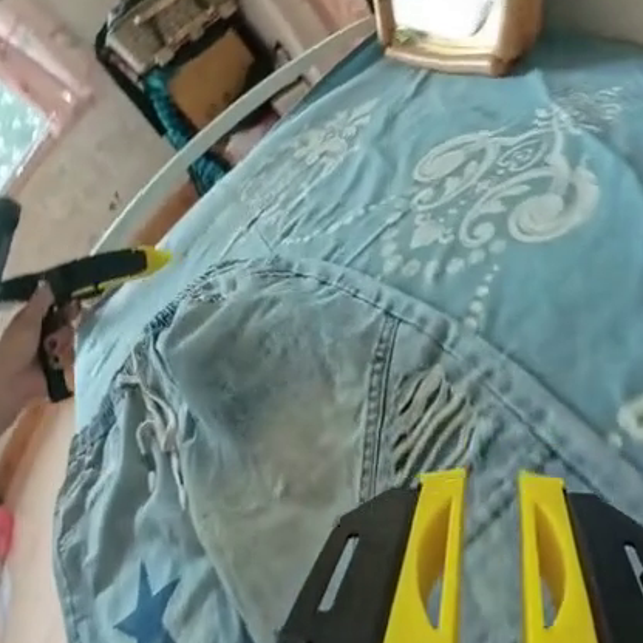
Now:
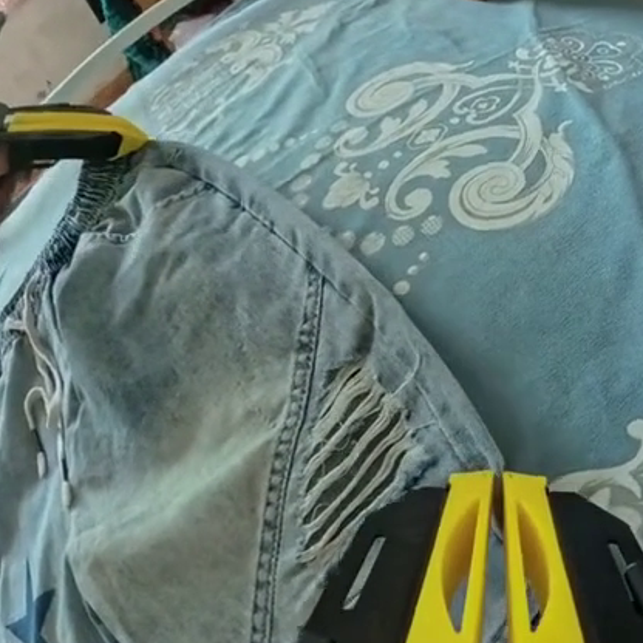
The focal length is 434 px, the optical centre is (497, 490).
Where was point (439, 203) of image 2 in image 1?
[501, 230]
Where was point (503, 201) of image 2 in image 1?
[550, 220]
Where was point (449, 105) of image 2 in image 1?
[494, 161]
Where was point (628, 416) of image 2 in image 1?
out of view
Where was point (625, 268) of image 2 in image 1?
out of view
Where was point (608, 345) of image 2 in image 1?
out of view
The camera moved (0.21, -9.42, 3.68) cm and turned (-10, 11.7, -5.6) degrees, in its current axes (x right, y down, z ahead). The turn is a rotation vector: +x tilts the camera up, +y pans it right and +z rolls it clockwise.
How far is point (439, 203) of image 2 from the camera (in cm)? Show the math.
Same point in image 1: (501, 230)
Lens distortion: too large to triangulate
Depth by eye ≈ 27.5 cm
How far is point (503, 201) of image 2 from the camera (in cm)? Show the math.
Same point in image 1: (550, 220)
Lens distortion: too large to triangulate
Depth by eye ≈ 26.9 cm
